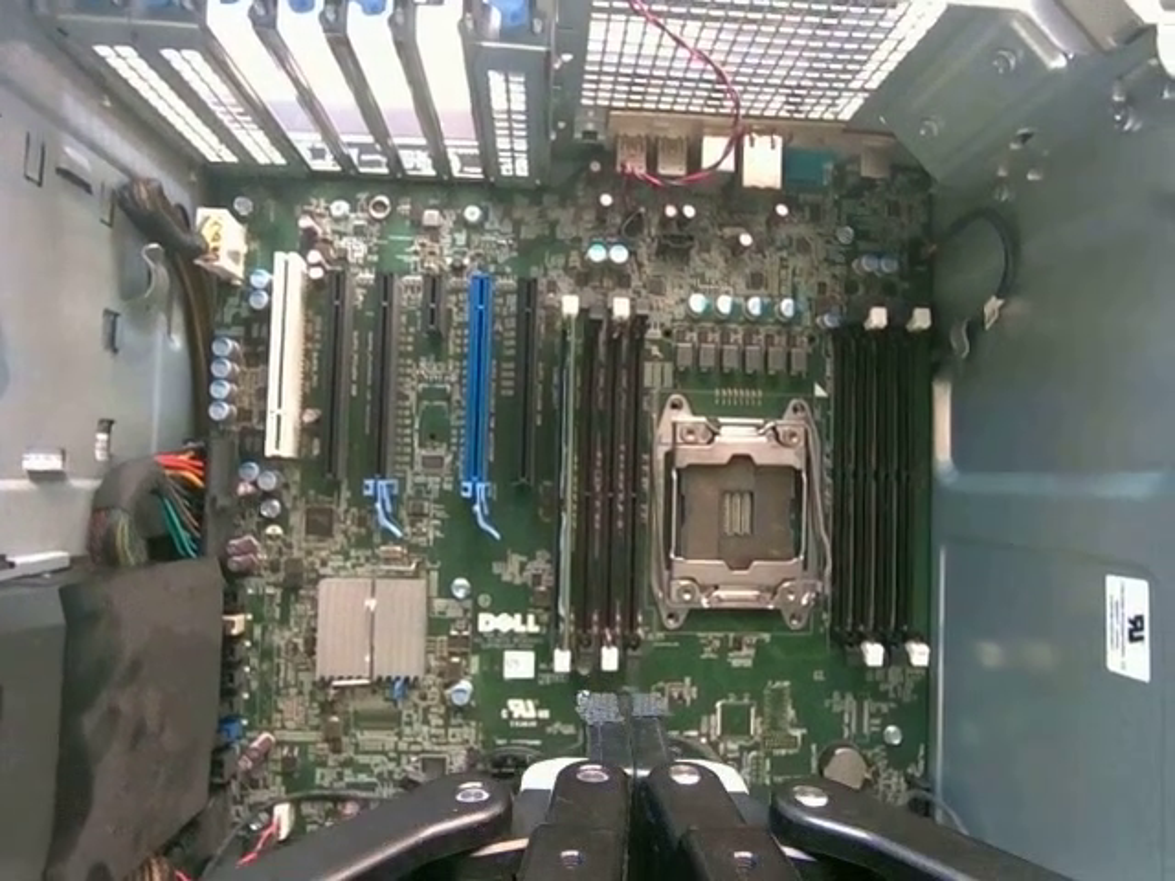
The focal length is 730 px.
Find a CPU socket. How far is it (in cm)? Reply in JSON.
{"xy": [740, 533], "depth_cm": 32.5}
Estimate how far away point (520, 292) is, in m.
0.318
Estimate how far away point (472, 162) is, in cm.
30.5
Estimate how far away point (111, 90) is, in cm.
24.6
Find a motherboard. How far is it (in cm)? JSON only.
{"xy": [533, 421], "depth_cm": 32.0}
